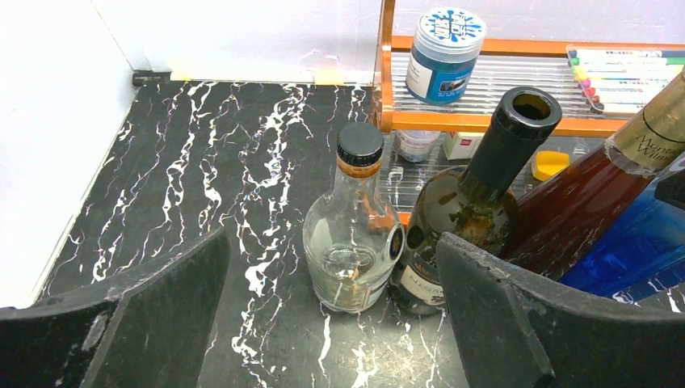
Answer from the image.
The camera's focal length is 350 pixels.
One person says the blue bottle @ x=631, y=266 is left of the dark bottle @ x=464, y=206 in the camera view; another says right. Which word did the correct person use: left or right? Format: JSON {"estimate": "right"}
Seen by the camera, which item is not farther left, the dark bottle @ x=464, y=206 or the blue bottle @ x=631, y=266? Format: JSON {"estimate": "the blue bottle"}
